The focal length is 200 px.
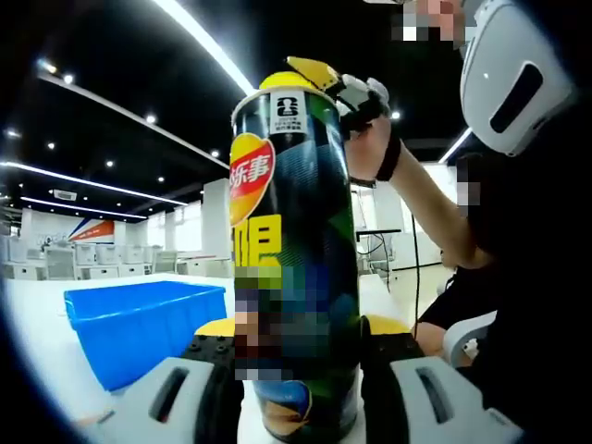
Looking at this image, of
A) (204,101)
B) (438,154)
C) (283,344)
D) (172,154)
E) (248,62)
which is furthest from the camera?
(438,154)

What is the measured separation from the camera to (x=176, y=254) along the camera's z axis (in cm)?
234.9

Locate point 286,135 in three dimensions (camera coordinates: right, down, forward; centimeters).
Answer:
(-0.7, -3.8, 7.7)

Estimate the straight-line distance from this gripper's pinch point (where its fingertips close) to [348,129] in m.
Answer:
0.226

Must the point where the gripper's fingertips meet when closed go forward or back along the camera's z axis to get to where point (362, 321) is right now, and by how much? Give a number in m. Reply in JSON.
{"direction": "back", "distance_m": 0.031}

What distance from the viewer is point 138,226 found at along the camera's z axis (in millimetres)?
5491

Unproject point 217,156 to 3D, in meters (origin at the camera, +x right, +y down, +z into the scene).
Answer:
(-1.684, -1.353, 3.423)

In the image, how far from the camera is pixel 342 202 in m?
0.083

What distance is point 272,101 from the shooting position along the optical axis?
7.9 centimetres

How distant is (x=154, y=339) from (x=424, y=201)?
413mm

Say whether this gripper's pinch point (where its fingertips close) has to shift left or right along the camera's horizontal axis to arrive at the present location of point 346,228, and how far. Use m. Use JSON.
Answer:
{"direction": "right", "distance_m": 0.021}

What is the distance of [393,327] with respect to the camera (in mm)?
80

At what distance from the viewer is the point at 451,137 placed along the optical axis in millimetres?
3030

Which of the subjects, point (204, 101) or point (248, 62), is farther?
point (204, 101)

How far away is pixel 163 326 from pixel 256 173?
0.192m

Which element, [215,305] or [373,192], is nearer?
[215,305]

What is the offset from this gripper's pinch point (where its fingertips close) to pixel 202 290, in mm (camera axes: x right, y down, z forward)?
(-159, 54, 145)

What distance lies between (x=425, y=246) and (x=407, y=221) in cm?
80.7

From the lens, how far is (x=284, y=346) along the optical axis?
67 millimetres

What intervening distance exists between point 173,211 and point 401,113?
6644mm

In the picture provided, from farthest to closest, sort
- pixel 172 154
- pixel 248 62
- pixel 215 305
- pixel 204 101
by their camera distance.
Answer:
pixel 172 154, pixel 204 101, pixel 248 62, pixel 215 305

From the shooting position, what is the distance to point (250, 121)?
8.2 cm

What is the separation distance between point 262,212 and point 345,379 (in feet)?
0.282

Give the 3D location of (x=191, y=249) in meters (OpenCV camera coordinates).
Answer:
(-3.246, 0.692, 4.954)

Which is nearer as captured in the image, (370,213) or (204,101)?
(204,101)

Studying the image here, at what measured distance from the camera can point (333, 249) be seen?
7.6 centimetres

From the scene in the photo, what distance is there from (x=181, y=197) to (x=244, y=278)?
20.250 ft
